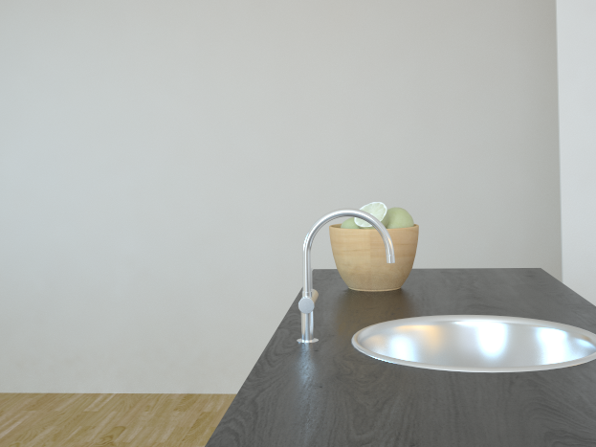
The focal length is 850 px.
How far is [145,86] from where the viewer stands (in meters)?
4.57

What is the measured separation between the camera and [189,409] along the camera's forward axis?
4.39 metres

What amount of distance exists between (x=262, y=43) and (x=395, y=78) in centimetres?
74

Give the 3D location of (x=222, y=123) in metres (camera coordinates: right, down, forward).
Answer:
(-0.41, -0.54, 4.54)

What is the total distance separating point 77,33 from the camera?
4581mm

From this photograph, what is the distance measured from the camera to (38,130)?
15.2 ft

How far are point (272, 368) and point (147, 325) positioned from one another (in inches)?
139

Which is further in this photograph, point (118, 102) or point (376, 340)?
point (118, 102)

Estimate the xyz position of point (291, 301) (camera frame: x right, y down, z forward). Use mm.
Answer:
(-34, 412, 4579)

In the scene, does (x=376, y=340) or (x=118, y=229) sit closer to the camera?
(x=376, y=340)

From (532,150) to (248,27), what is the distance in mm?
1646

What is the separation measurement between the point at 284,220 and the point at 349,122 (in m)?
0.63

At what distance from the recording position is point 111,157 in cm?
461

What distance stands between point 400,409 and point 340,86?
11.7 ft

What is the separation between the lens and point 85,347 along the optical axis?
15.4 feet

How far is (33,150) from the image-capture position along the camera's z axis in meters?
4.66

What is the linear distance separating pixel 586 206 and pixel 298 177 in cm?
180

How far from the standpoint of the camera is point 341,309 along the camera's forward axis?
1.69 m

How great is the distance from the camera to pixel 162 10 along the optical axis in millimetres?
4524

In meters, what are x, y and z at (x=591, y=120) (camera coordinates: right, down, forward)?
(1.07, -0.37, 3.04)

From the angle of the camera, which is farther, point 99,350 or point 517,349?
point 99,350
